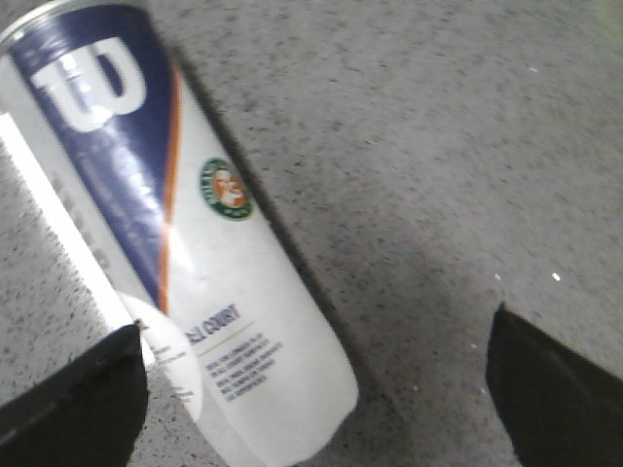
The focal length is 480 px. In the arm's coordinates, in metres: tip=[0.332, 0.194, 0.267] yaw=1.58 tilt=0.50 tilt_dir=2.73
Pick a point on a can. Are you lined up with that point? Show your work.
Can: pixel (100, 102)
Spot straight below the gripper: (279, 321)
Offset right in the picture ≈ -0.063 m
Offset up in the picture ≈ 0.081 m
Picture right, in the arm's axes = (cos(yaw), sin(yaw)) = (cos(1.58), sin(1.58)) = (-0.009, 1.000)
Picture up, in the arm's axes = (-sin(yaw), cos(yaw)) = (-1.000, -0.009)
Move = offset right * picture right + offset up * picture up = -0.063 * (-0.009, 1.000) + 0.081 * (-1.000, -0.009) = (-0.080, -0.064) m
New position = tip + move = (0.332, 0.194) + (-0.080, -0.064) = (0.252, 0.130) m
Distance to move = sqrt((-0.080)^2 + (-0.064)^2) = 0.102 m
Lined up (within 0.02 m)? 0.102 >= 0.02, so no
